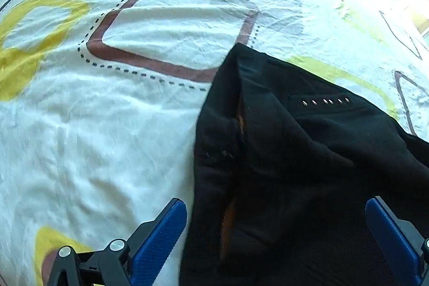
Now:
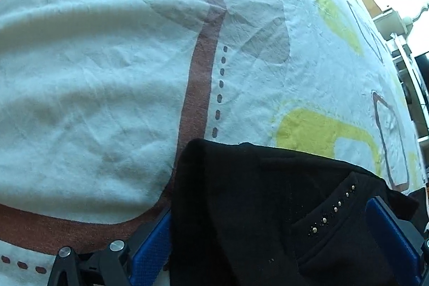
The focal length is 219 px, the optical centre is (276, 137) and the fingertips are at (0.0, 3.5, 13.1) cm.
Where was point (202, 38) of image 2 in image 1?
[246, 22]
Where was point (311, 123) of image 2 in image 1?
[315, 63]
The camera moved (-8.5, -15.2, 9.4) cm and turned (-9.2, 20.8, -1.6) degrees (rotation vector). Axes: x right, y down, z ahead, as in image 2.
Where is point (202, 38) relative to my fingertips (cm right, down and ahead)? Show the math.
In image 1: (246, 22)
Lens distortion: too large to triangulate
Estimated depth ≈ 14.0 cm
Right of the camera ≈ -5.3 cm
Down from the camera ≈ -7.1 cm
Offset = (right, down, depth) − fingertips = (-5.3, -7.1, 14.0) − (0.0, 3.5, 13.1) = (-5.3, -10.6, 0.9) cm
Would closing now pinch that exact spot? no
